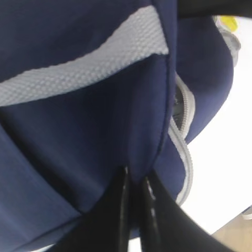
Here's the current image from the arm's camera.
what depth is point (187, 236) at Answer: Along the camera's viewing axis, point (187, 236) is 6.7 cm out.
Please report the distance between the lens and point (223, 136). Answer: Point (223, 136) lies at roughly 37.1 cm from the camera.
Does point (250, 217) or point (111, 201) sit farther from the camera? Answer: Between point (111, 201) and point (250, 217), the one that lies farther from the camera is point (250, 217).
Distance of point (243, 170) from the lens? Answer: Point (243, 170) lies at roughly 37.9 cm from the camera.
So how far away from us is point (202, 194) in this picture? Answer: In this image, the depth of point (202, 194) is roughly 35.0 cm.
